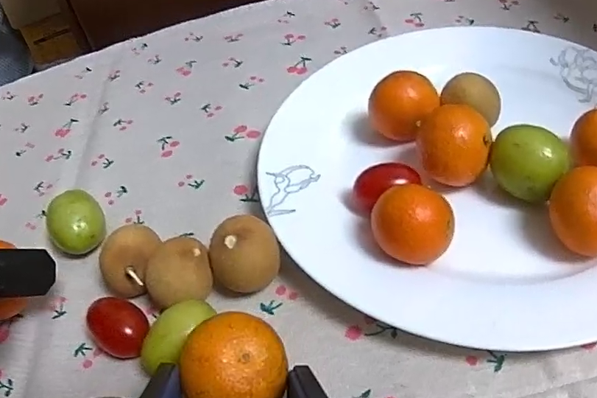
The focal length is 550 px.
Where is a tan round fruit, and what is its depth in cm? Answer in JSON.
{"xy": [244, 247], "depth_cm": 19.9}
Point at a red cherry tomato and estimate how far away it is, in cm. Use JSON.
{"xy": [379, 177], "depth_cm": 20.7}
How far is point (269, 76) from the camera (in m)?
0.316
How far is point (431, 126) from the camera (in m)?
0.203
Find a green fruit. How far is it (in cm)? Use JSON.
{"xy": [531, 157], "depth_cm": 18.2}
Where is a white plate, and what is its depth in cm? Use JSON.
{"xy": [506, 290], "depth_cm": 17.1}
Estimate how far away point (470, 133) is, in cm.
19.6
